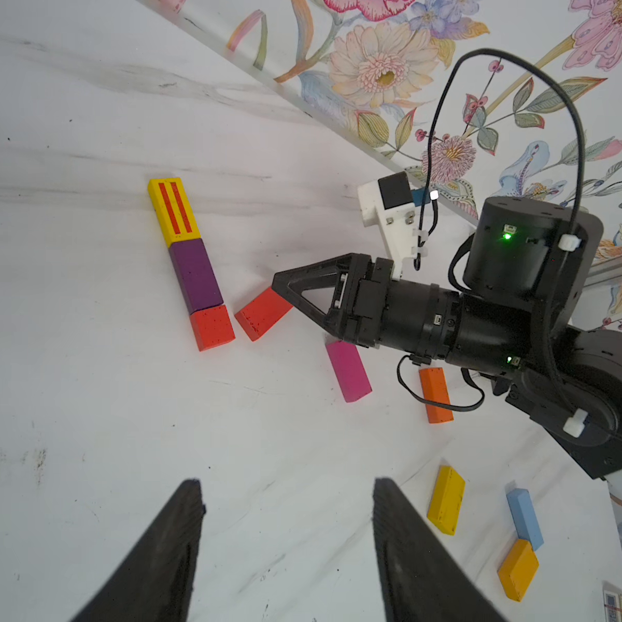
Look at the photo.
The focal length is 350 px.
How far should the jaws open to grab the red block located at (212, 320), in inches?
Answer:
roughly 1.2 inches
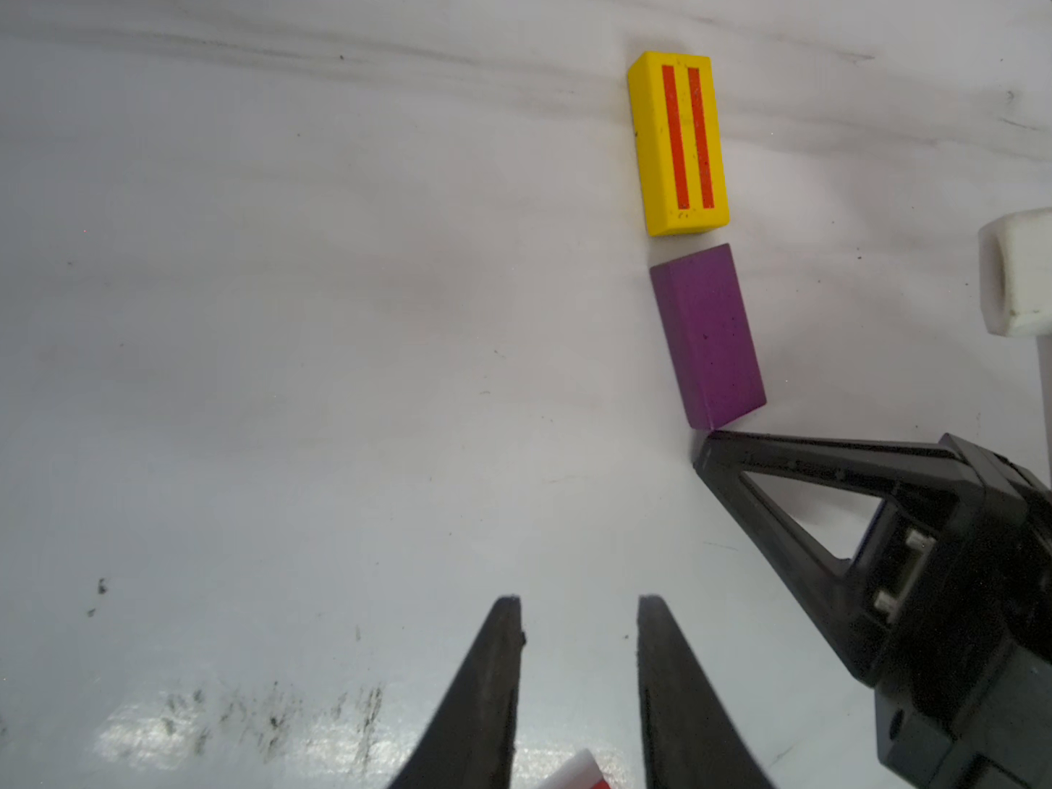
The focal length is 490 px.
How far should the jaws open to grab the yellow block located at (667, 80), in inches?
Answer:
roughly 1.2 inches
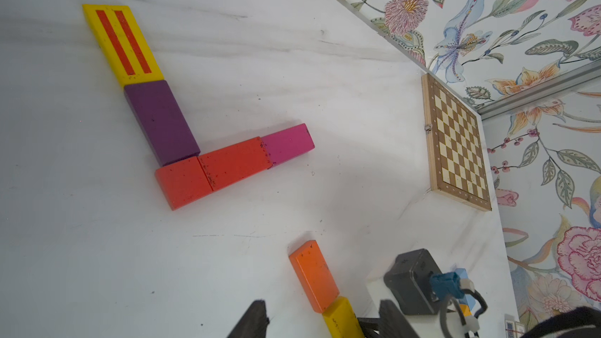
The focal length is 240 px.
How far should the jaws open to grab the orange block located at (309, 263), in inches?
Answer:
roughly 1.2 inches
